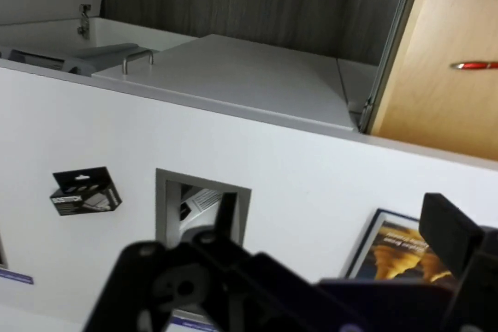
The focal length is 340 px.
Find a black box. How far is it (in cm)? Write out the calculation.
Position in the image: (87, 195)
Opposite edges: (52, 195), (115, 188)
Apparent span = √((115 − 52)² + (195 − 188)²) = 63 px
Physical span ≈ 10.9 cm
Depth = focal length × physical span / apparent span = 340 × 10.9 / 63 = 58.8 cm
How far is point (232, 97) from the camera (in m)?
0.575
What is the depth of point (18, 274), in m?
0.728
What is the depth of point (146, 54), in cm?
64.9
